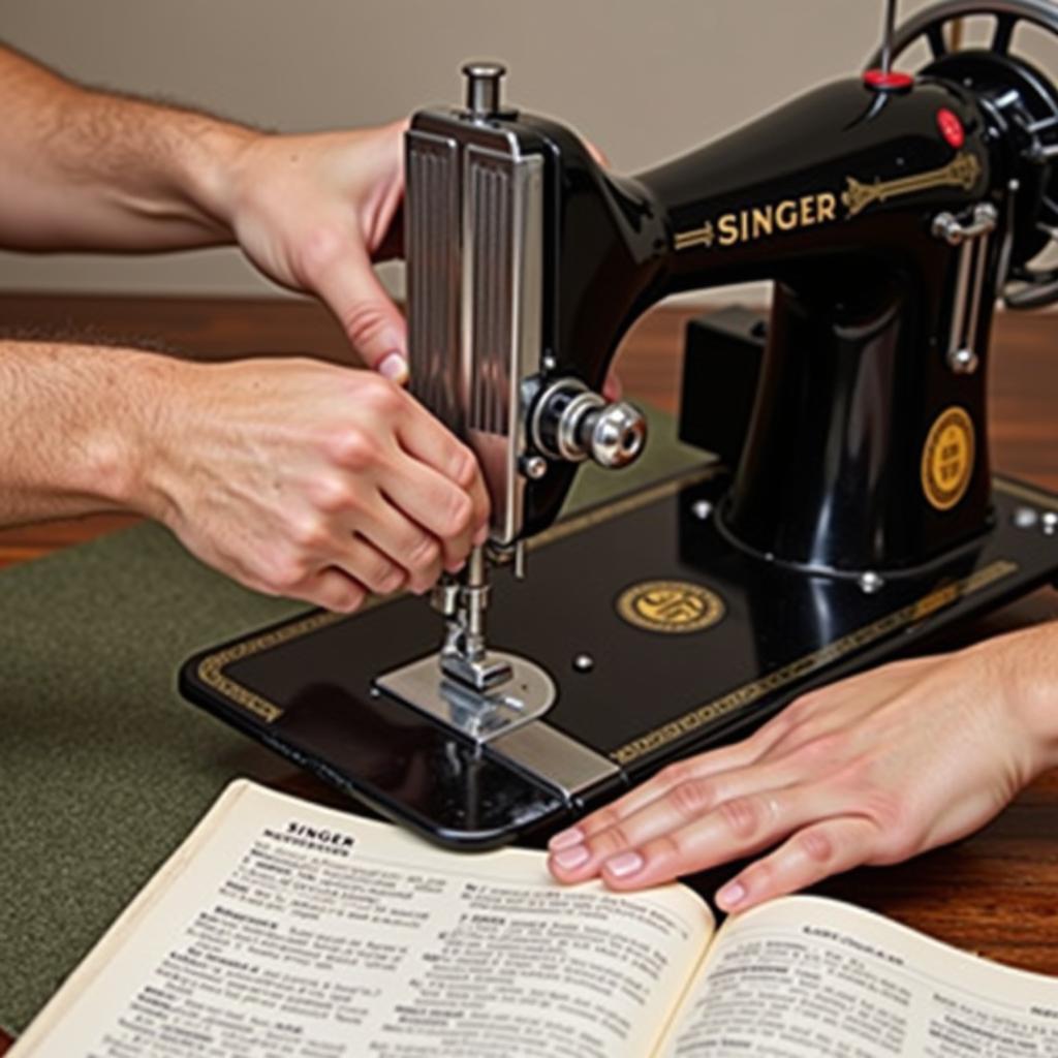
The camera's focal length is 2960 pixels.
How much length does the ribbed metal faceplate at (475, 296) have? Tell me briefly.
12.5 centimetres.

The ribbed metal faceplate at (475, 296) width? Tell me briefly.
Maybe 3.8 centimetres.

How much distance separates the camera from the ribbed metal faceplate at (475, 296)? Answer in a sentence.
It's about 87.0 centimetres away.

